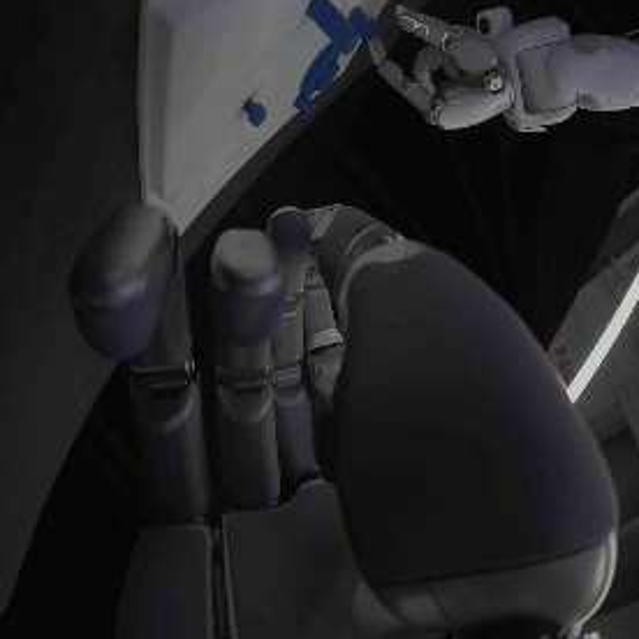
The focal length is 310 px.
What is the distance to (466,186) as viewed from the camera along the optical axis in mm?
835

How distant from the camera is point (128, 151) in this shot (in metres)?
0.14

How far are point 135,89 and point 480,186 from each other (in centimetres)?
95.3

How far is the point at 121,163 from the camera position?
0.480ft

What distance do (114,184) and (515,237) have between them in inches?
42.83

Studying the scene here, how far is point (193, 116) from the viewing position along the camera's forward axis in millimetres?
145

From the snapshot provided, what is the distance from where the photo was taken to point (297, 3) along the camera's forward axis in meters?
0.15

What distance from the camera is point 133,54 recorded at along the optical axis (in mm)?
102

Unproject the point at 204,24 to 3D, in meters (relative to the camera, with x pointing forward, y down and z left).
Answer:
(0.099, -0.090, 0.050)

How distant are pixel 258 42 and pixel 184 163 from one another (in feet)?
0.23

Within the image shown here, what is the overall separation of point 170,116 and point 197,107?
2.4 cm

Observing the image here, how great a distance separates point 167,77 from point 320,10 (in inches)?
4.26

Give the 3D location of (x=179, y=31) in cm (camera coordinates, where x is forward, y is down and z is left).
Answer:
(9.0, -8.0, 5.5)

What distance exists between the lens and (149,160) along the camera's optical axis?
15.1 centimetres

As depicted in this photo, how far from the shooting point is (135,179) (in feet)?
0.55

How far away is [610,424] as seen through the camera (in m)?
1.70

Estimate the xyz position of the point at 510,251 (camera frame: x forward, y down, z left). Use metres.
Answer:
(0.920, -0.183, -0.646)
